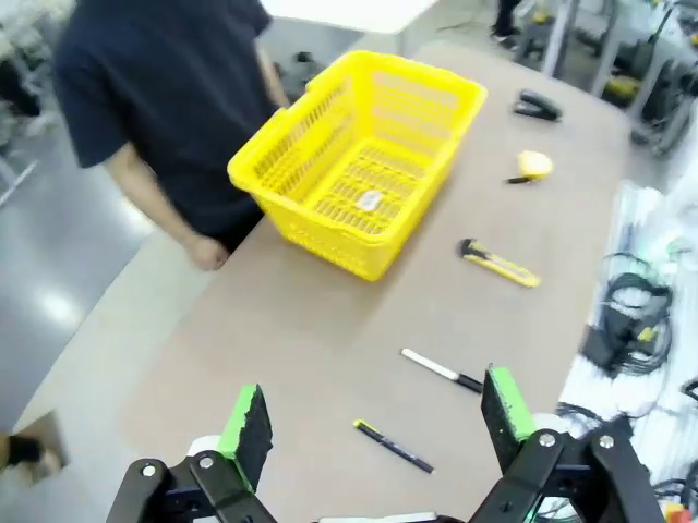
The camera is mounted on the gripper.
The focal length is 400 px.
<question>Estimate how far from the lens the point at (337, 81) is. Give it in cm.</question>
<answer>62.7 centimeters.</answer>
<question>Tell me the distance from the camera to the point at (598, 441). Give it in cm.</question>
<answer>8.2 centimeters.</answer>
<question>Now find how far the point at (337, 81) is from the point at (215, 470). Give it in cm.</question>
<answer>64.9 centimeters.</answer>
